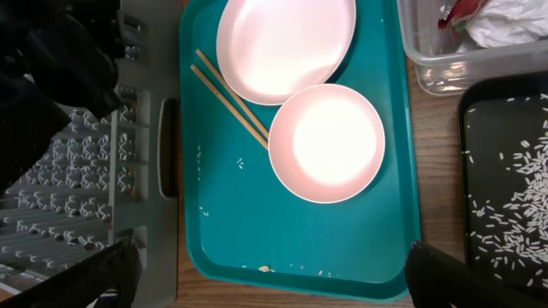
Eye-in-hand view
Q1. how far the black tray located at column 505, row 122 from gripper fingers
In meters, please. Reply in plain English.
A1. The separation between the fingertips and the black tray located at column 505, row 122 measures 0.270 metres.

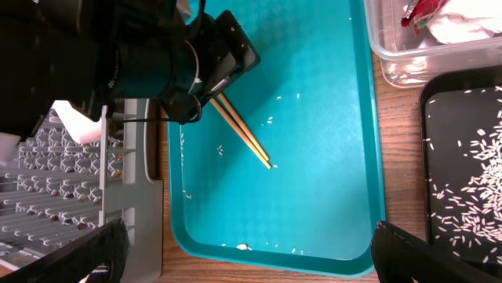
Q2. how far the black tray located at column 463, row 110 from gripper fingers
In meters, please. Reply in plain English.
A2. The separation between the fingertips and the black tray located at column 463, row 110 measures 0.271 metres.

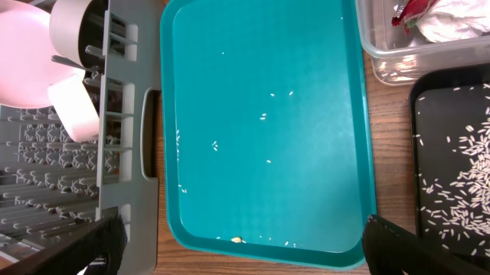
Q3. how far the black tray located at column 458, row 105 from gripper fingers
In meters, please. Reply in plain English.
A3. The separation between the fingertips and the black tray located at column 458, row 105 measures 0.274 metres.

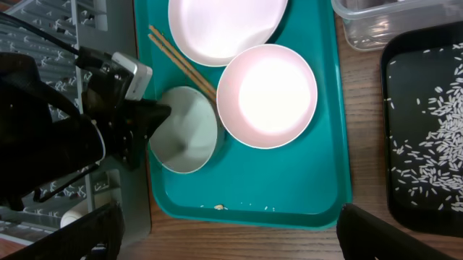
Q4. how far the black tray located at column 427, row 219 from gripper fingers
In meters, please. Reply in plain English.
A4. The separation between the fingertips and the black tray located at column 427, row 219 measures 0.256 metres.

